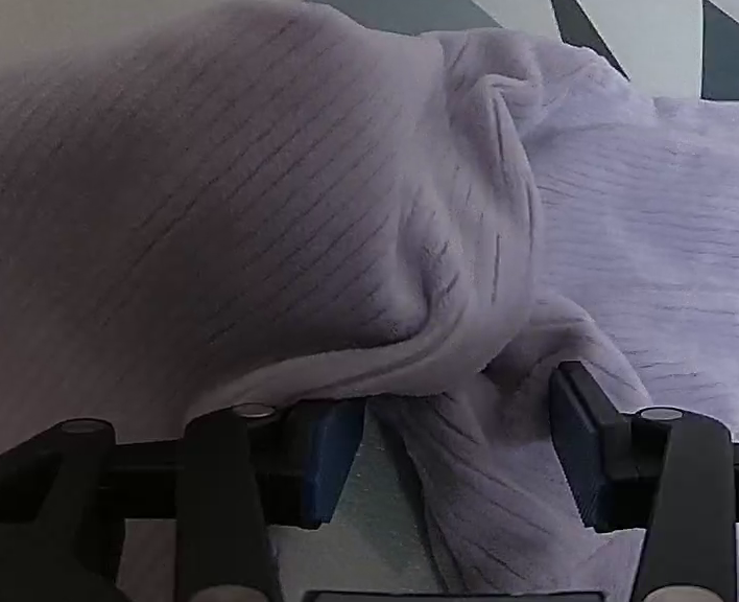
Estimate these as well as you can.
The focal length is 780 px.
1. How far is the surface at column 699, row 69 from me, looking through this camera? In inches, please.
11.1 inches from the camera.
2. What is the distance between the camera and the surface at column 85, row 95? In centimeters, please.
The camera is 11.3 centimeters from the surface at column 85, row 95.
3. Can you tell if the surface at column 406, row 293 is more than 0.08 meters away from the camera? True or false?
true
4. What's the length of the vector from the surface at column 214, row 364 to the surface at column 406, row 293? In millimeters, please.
34 millimeters or so.
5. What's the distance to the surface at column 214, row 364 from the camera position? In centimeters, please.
It's roughly 12.6 centimeters from the lens.
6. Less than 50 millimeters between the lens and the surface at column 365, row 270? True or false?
false
